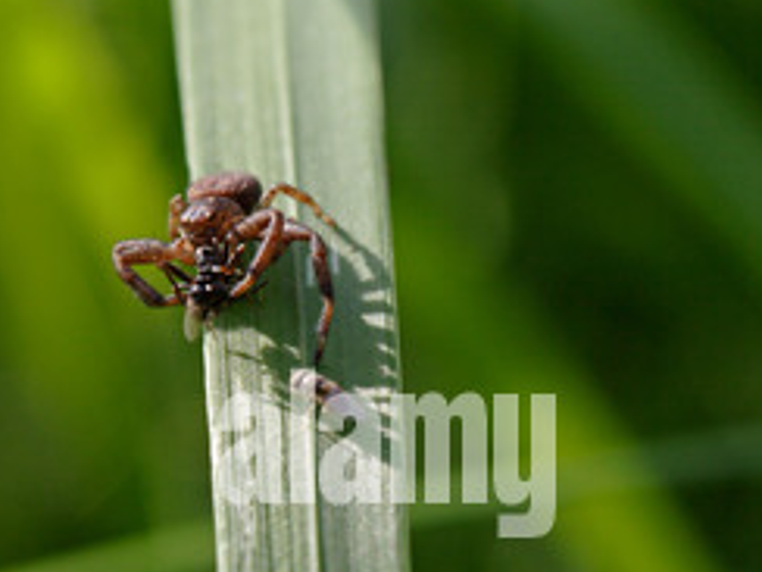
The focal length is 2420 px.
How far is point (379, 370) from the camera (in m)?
0.103
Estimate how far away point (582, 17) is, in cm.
13.3
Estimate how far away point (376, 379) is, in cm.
10.3
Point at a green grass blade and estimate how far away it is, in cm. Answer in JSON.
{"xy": [298, 554], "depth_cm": 9.9}
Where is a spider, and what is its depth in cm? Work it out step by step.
Location: (223, 248)
Endpoints: (113, 260), (335, 226)
Size in pixels = sqrt((335 - 113)**2 + (260 - 226)**2) = 225 px
Actual size ~ 1.0 cm
Distance from the camera = focal length * actual size / size in pixels = 2420 * 1.0 / 225 = 10.8 cm
